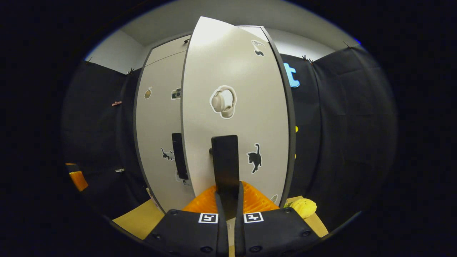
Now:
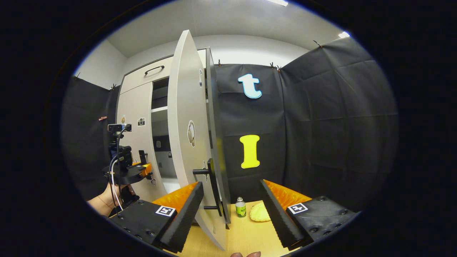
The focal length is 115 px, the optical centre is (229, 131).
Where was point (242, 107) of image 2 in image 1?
hidden
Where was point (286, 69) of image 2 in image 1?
[319, 63]
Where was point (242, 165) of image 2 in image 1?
hidden
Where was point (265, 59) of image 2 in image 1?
[295, 51]
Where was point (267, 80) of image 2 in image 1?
[302, 72]
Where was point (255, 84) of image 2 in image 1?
[292, 73]
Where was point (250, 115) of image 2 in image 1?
hidden
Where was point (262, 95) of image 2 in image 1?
[300, 85]
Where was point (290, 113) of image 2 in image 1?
[325, 106]
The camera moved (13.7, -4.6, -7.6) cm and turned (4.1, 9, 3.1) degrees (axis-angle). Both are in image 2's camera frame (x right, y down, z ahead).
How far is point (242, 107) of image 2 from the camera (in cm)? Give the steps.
In image 1: hidden, so can't triangulate
Estimated depth: about 84.5 cm
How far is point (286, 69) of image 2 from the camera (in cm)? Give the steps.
In image 1: (319, 63)
Lens distortion: too large to triangulate
Estimated depth: about 89.7 cm
